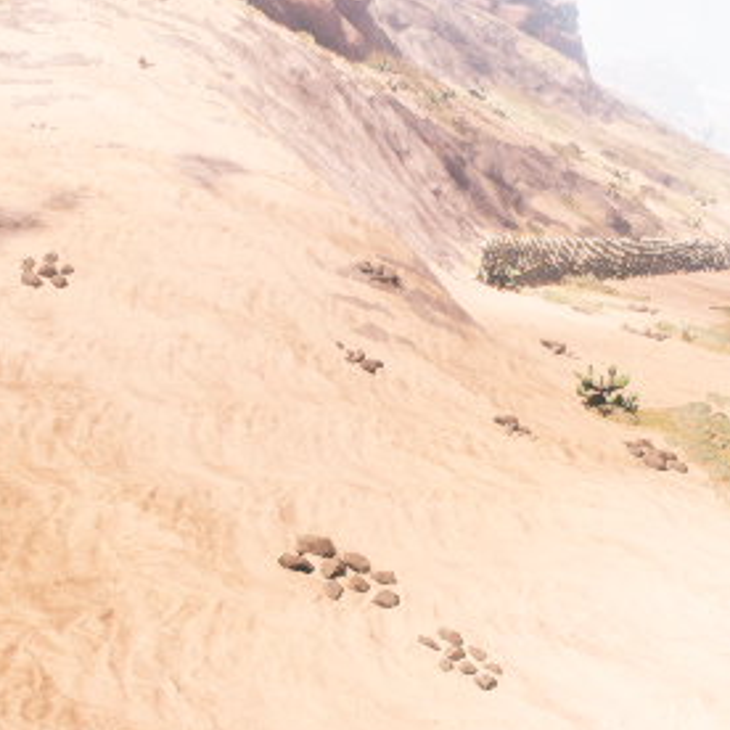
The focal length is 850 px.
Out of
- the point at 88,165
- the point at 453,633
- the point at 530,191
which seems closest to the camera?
the point at 453,633

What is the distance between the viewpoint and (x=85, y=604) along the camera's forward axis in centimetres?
460

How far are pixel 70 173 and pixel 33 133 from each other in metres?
1.31

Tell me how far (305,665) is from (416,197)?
61.9 feet

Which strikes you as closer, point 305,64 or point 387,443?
point 387,443

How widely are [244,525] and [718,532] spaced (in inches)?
191

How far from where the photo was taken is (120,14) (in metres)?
17.4

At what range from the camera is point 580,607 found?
6.24 meters

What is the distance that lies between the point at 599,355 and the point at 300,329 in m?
6.96

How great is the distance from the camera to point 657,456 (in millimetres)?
9951

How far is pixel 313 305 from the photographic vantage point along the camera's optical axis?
35.2 ft

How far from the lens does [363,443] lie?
8.07m

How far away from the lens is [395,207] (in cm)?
1986

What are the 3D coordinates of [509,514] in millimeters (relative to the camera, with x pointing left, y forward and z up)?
(-1252, 7586, -1363)

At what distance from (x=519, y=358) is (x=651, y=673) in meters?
7.86

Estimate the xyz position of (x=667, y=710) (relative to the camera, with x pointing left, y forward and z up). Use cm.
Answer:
(-187, 520, -216)

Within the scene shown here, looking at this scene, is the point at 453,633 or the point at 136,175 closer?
the point at 453,633

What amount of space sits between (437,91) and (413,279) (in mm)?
22269

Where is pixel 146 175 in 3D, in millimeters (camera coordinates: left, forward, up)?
(3164, 12499, 2595)

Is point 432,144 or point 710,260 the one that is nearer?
point 432,144

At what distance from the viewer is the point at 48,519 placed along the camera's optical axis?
5.37 m

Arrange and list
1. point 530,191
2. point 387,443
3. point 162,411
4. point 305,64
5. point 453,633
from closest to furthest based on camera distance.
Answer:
1. point 453,633
2. point 162,411
3. point 387,443
4. point 305,64
5. point 530,191

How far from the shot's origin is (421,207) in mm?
22148
